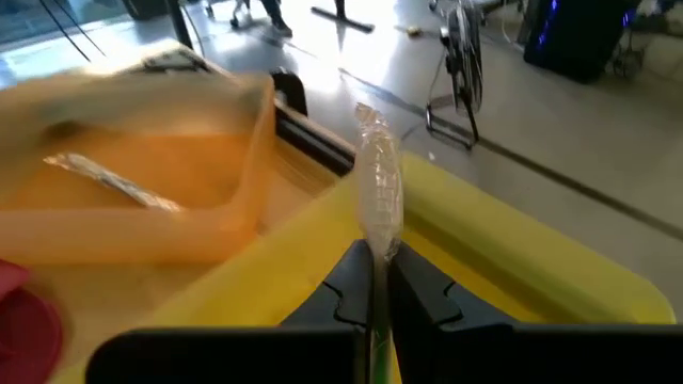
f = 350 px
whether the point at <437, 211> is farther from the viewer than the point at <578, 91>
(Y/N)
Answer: N
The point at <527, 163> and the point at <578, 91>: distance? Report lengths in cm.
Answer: 93 cm
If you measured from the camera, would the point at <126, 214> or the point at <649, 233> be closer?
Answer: The point at <126, 214>
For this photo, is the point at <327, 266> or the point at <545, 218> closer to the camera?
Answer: The point at <327, 266>
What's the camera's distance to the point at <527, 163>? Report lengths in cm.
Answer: 169 cm
